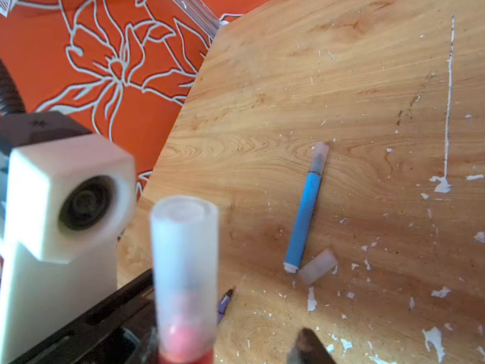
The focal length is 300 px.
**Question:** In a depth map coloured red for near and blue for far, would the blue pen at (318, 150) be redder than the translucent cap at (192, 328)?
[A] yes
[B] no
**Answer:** B

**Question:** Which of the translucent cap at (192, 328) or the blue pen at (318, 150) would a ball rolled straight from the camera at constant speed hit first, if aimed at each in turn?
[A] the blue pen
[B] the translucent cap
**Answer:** B

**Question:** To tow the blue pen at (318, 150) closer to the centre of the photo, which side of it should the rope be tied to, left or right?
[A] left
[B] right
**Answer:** A

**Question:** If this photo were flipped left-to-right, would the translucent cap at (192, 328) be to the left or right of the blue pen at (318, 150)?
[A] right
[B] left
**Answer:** A

